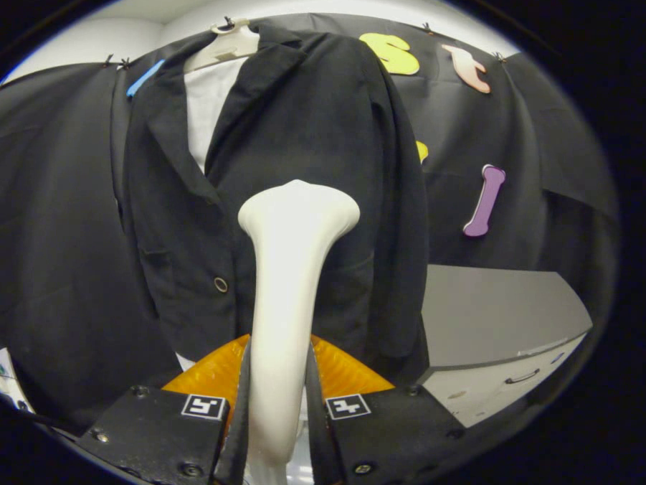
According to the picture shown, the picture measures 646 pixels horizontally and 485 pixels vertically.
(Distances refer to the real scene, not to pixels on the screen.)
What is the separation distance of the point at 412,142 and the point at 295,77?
149mm

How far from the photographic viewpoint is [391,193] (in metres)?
0.242

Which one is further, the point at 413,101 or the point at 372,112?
the point at 413,101

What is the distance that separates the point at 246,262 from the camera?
0.806 feet

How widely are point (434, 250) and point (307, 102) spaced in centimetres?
67.1

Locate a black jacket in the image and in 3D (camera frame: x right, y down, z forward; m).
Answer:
(275,163), at (-0.045, -0.092, 0.217)

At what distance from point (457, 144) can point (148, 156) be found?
2.598ft

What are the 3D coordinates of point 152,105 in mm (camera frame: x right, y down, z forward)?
(-218, -222, 191)

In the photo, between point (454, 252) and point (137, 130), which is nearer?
point (137, 130)

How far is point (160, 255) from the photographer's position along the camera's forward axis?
0.838 feet

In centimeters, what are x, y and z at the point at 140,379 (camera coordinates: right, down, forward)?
(-99.0, 93.2, 76.2)

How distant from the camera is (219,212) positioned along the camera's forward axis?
9.11 inches

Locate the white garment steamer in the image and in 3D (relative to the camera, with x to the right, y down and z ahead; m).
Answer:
(286, 293), at (-0.019, 0.031, 0.121)

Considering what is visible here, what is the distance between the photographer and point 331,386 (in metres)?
0.084

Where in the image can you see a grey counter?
[497, 313]

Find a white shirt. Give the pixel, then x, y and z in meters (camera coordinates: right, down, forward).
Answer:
(207, 105), at (-0.134, -0.201, 0.214)

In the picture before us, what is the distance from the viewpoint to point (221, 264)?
9.58 inches

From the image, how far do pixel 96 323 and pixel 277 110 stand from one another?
3.772 feet

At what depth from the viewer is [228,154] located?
219mm

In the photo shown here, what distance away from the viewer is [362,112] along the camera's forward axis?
21.0 cm

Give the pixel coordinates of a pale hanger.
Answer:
(225,48)

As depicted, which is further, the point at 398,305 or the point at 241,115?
the point at 398,305
